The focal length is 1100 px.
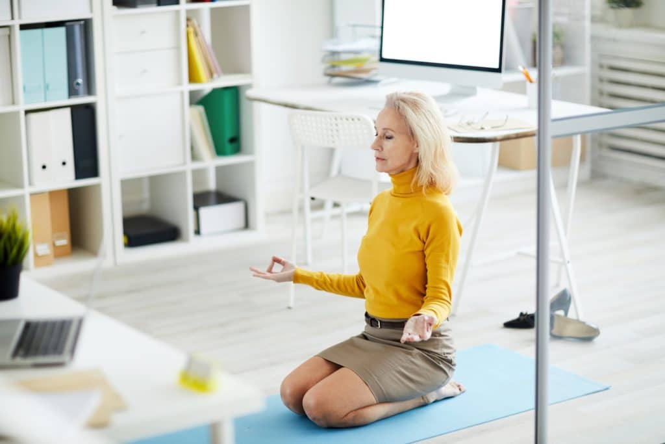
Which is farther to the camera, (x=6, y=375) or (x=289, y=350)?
(x=289, y=350)

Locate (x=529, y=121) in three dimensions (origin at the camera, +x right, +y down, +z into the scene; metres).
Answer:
(0.70, -0.36, 3.91)

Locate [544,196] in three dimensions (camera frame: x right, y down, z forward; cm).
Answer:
(50, -6, 258)

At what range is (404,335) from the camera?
2707 mm

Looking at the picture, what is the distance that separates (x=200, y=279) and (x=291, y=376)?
1.47 m

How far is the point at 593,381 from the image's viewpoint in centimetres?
336

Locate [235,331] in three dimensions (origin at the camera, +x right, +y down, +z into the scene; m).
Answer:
(-0.34, 0.39, 3.90)

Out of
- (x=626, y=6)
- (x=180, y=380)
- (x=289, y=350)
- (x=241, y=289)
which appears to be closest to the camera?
(x=180, y=380)

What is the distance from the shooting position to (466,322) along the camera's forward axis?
3.96 m

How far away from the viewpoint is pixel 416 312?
9.70ft

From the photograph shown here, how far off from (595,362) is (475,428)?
63 centimetres

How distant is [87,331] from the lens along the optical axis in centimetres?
218

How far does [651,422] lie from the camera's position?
302cm

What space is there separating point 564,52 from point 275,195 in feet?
9.54

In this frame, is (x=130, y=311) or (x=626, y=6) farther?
(x=130, y=311)

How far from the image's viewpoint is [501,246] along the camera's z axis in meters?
4.86

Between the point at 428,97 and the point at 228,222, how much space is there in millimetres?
2210

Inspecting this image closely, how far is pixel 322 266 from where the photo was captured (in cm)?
462

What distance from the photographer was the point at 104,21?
4.49 meters

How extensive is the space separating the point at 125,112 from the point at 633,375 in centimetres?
242

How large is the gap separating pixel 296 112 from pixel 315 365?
3.98 feet

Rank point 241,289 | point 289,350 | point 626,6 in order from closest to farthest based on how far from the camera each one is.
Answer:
1. point 626,6
2. point 289,350
3. point 241,289

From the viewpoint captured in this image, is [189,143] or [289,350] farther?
[189,143]
